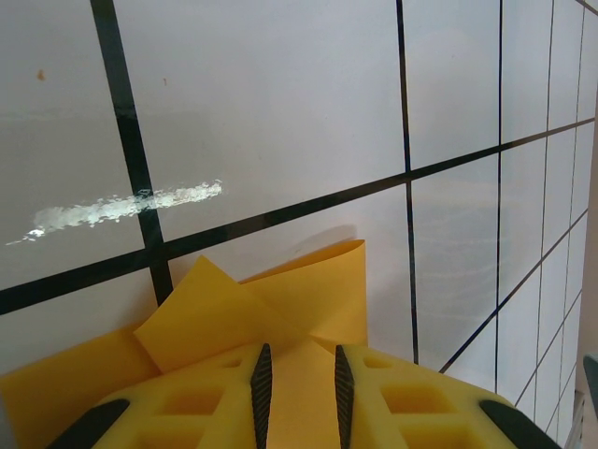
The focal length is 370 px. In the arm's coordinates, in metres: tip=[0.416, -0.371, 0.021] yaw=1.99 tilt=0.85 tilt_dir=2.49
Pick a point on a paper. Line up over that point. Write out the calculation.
Paper: at (271, 300)
Spot straight below the gripper: (278, 350)
Gap right in the picture ≈ -0.002 m
Gap up in the picture ≈ 0.014 m
Picture right, in the arm's axes = (cos(yaw), sin(yaw)) = (cos(1.99), sin(1.99)) = (-0.407, 0.913)
Picture up, in the arm's axes = (-sin(yaw), cos(yaw)) = (-0.913, -0.407)
Move = gap right · picture right + gap up · picture up = -0.002 · (-0.407, 0.913) + 0.014 · (-0.913, -0.407) = (-0.012, -0.008) m
Target = tip + move = (0.416, -0.371) + (-0.012, -0.008) = (0.404, -0.379) m
Distance to move = √((-0.012)² + (-0.008)²) = 0.014 m
Lined up before the move (within 0.02 m)? 0.014 < 0.02, so yes
